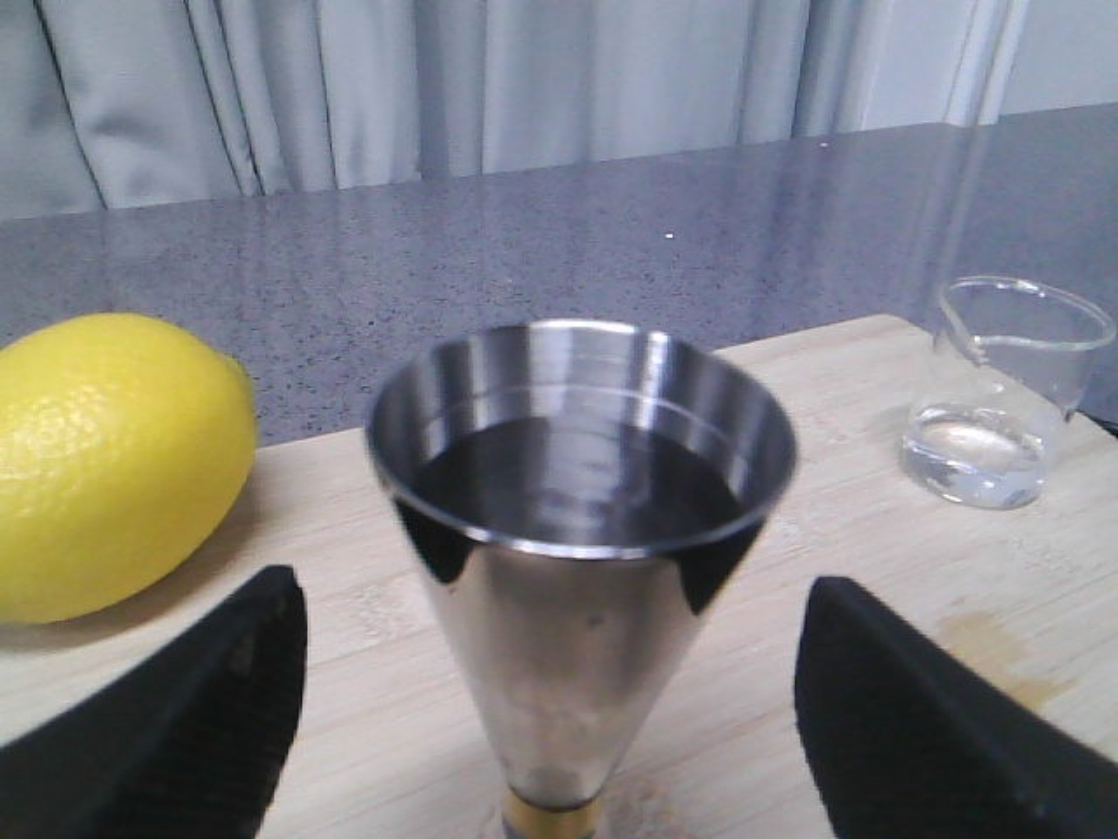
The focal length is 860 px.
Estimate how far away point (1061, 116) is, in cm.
92.7
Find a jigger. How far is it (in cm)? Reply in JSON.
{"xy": [584, 472], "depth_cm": 11.2}
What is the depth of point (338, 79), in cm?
57.1
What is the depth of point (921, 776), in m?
0.085
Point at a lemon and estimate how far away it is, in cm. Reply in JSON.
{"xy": [126, 418], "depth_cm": 19.9}
